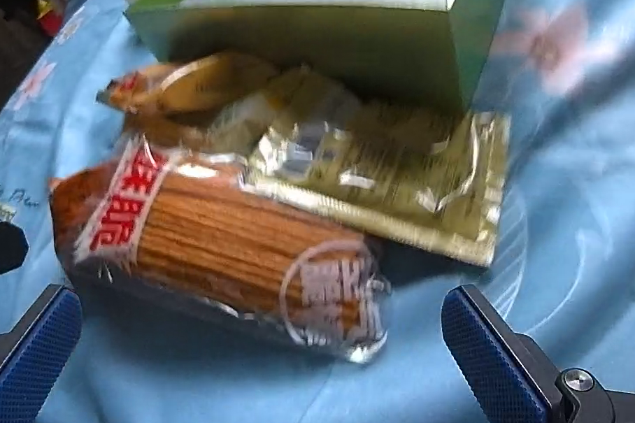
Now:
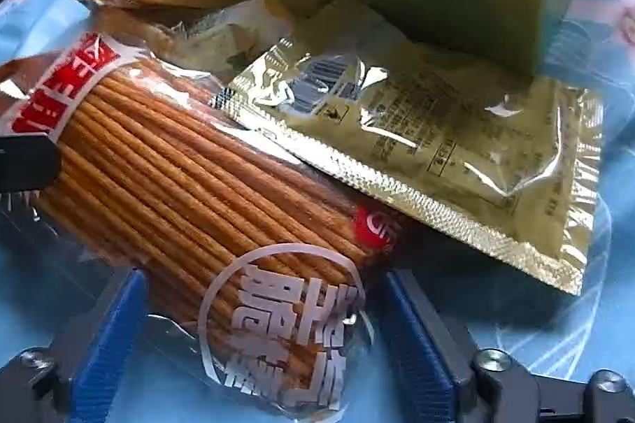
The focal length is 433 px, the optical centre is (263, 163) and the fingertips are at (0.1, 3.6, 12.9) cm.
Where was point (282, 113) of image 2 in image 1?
[285, 179]
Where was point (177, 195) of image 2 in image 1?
[240, 235]
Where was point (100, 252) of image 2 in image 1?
[193, 287]
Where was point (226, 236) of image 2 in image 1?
[281, 250]
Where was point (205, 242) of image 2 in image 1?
[269, 257]
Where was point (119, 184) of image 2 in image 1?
[198, 240]
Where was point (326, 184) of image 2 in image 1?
[325, 220]
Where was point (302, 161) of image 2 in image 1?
[306, 209]
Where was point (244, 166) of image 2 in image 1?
[272, 221]
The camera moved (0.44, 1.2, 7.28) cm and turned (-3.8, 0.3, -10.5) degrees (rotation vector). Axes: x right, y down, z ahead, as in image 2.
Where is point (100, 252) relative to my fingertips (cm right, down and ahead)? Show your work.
Same point in image 1: (193, 287)
Lens distortion: too large to triangulate
Depth by eye ≈ 12.3 cm
Right of the camera ≈ -4.9 cm
Down from the camera ≈ 2.7 cm
Offset = (right, down, depth) - fingertips = (-4.9, 2.7, 12.3) - (0.1, 3.6, 12.9) = (-5.0, -0.9, -0.6) cm
If I closed now, would that point be between the fingertips? no
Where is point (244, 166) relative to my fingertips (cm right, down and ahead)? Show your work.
Same point in image 1: (272, 221)
Lens distortion: small
Without the rotation = (272, 221) rotated by (3.8, -0.3, 10.5) degrees = (262, 193)
Parallax in y = 193 - 166 = 27 px
Pixels from centre = 193 - 163 = 30 px
Depth = (focal length · move down - pixels from centre · move ahead) / parallax = (433 · 1.2 - 30 · 7.28) / 27 = (519.6 - 218.4) / 27 = 301.2 / 27 = 11.2 cm
Right of the camera = (x - centre x) · depth / focal length = (244 - 263) · 11.2 / 433 = -0.5 cm
Down from the camera = (y - centre y) · depth / focal length = (166 - 163) · 11.2 / 433 = 0.1 cm
Offset = (right, down, depth) - fingertips = (-0.5, 0.1, 11.2) - (0.1, 3.6, 12.9) = (-0.6, -3.5, -1.7) cm
If I closed now, would that point be between the fingertips? no
